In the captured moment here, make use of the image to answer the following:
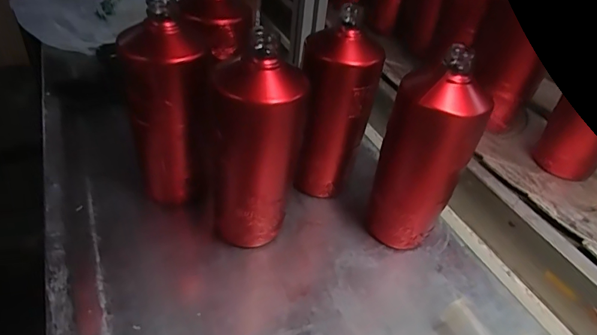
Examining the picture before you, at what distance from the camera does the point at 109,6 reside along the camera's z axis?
1088 millimetres

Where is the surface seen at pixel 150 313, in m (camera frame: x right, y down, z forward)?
(-0.133, 0.132, 0.377)

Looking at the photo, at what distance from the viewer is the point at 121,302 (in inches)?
14.98

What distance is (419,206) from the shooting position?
0.440 m

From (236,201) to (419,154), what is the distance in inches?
7.38

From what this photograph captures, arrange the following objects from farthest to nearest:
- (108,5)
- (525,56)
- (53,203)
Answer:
(108,5) → (525,56) → (53,203)

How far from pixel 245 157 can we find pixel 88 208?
20.7 cm

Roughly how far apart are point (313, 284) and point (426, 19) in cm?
61.1

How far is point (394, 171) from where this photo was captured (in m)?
0.436

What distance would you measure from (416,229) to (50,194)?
1.336ft

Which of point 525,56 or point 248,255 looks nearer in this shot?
point 248,255

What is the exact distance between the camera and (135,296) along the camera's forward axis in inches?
15.32

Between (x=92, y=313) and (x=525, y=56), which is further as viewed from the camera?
(x=525, y=56)

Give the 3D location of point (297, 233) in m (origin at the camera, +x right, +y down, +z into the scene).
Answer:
(-0.002, 0.076, 0.478)

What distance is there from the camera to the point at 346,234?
486 mm

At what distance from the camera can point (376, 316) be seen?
0.403 m

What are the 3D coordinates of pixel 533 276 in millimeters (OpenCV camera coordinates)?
(273, 126, 486)

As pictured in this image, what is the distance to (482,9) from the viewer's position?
0.644 metres

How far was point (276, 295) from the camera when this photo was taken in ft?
1.343

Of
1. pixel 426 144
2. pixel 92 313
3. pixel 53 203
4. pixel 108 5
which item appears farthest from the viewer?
pixel 108 5

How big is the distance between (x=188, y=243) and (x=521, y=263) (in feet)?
1.269

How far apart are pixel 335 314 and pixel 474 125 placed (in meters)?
0.220

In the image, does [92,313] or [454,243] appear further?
[454,243]
